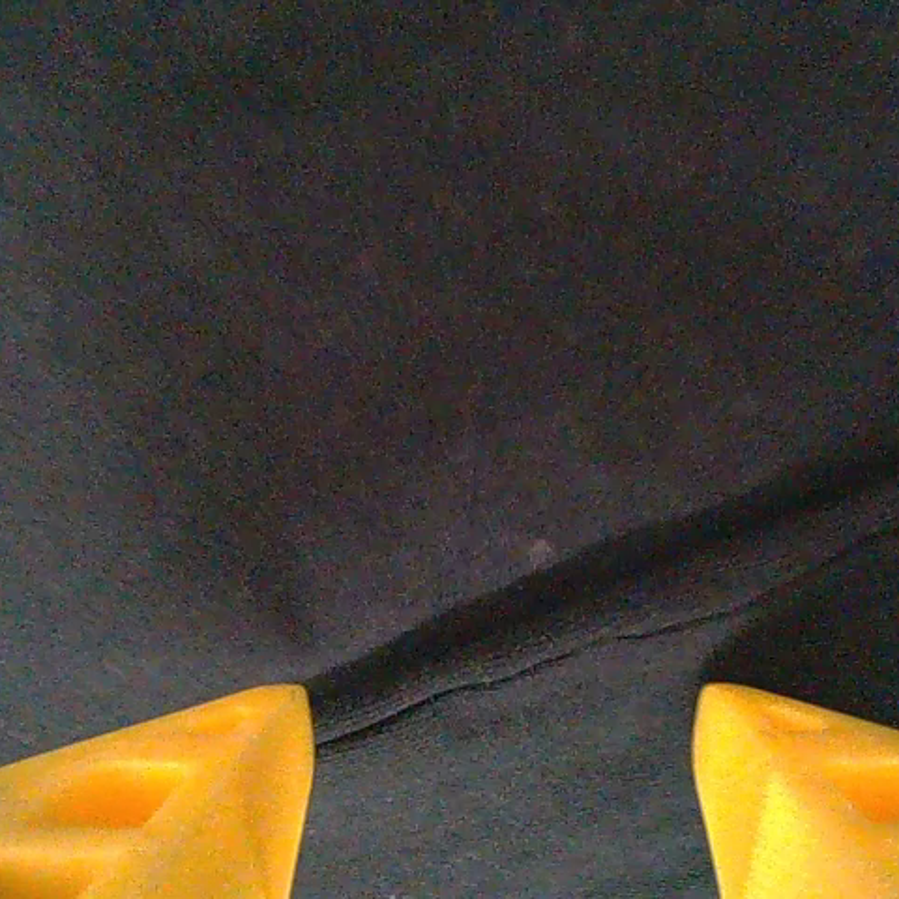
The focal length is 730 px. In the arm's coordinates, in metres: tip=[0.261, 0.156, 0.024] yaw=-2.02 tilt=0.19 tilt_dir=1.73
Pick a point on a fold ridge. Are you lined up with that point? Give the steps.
Fold ridge: at (643, 590)
Where the gripper would land: (510, 678)
Offset right in the image: about 0.016 m
Offset up in the image: about 0.020 m
Image right, in the arm's axes = (cos(yaw), sin(yaw)) = (cos(-2.02), sin(-2.02)) = (-0.434, -0.901)
Image up, in the arm's axes = (-sin(yaw), cos(yaw)) = (0.901, -0.434)
Move = offset right * image right + offset up * image up = 0.016 * (-0.434, -0.901) + 0.020 * (0.901, -0.434) = (0.011, -0.023) m
Goal = tip + move = (0.261, 0.156) + (0.011, -0.023) = (0.272, 0.133) m
Distance to move = sqrt(0.011^2 + (-0.023)^2) = 0.025 m
Lined up (within 0.02 m)? 0.025 >= 0.02, so no
